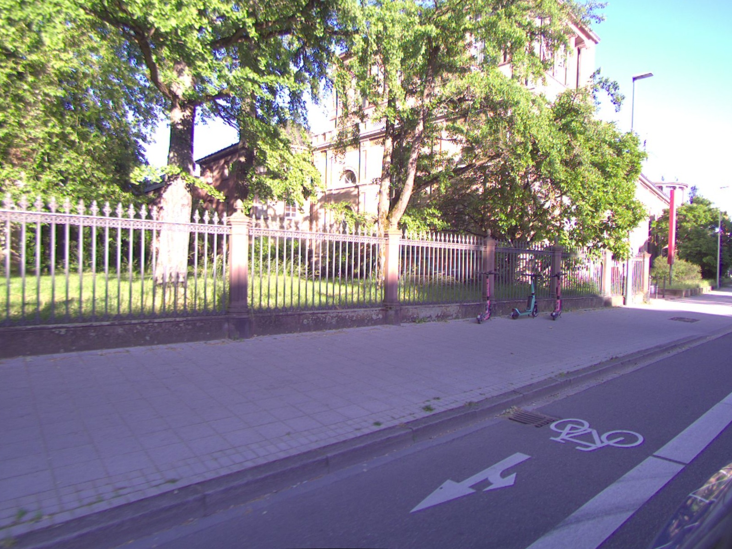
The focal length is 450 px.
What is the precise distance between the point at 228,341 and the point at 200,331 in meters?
0.50

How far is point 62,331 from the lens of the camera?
19.6 ft

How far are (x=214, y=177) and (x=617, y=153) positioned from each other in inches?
1203

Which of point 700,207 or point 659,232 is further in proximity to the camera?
point 659,232

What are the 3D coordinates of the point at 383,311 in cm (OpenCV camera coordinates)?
(37, 77, 991)

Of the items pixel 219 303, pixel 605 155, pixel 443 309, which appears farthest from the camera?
pixel 605 155

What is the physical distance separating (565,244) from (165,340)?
13495 mm

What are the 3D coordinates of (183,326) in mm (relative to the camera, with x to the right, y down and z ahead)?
(-2912, 800, 7077)

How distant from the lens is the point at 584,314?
1377 cm

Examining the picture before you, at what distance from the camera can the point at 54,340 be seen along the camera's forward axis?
5909 millimetres

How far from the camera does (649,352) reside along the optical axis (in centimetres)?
863

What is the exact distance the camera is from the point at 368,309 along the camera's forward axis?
965cm

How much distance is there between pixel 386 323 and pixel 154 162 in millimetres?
5884

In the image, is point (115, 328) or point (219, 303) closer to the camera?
point (115, 328)

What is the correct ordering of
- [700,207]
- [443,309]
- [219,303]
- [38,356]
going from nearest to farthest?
1. [38,356]
2. [219,303]
3. [443,309]
4. [700,207]

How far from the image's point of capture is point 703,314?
51.1 feet

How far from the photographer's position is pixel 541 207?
19534mm

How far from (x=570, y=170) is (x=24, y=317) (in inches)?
584

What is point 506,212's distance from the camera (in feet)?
64.5

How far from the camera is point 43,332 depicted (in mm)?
5828

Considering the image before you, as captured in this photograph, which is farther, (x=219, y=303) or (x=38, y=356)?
(x=219, y=303)

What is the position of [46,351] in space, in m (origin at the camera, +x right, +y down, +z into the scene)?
(-4.29, 0.99, 5.85)

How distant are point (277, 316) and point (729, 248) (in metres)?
49.7
